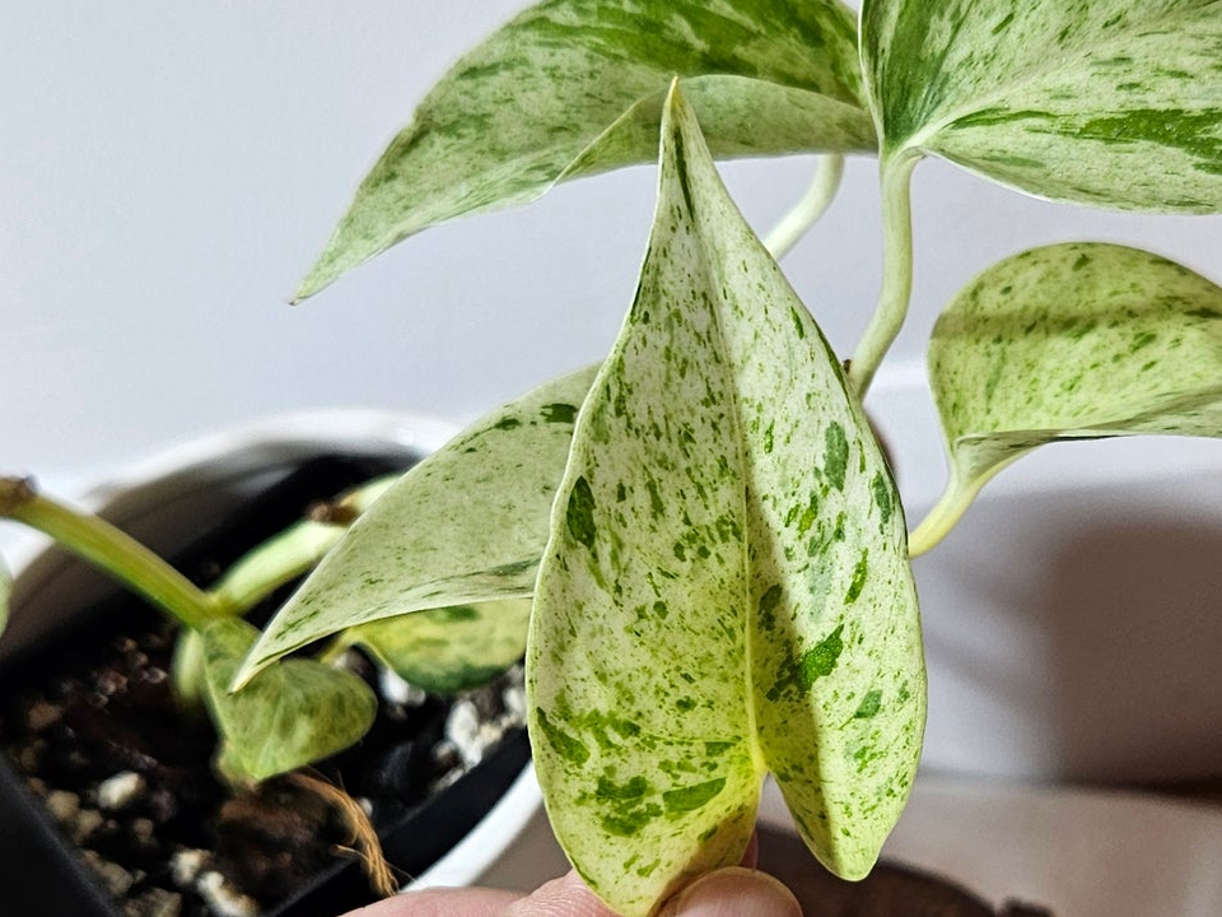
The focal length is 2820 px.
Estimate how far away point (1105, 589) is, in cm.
58.9
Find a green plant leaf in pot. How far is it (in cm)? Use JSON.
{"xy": [718, 576], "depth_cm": 27.9}
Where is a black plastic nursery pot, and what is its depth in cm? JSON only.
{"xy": [147, 786], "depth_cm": 47.0}
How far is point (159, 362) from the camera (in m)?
0.581
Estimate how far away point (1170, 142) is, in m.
0.325
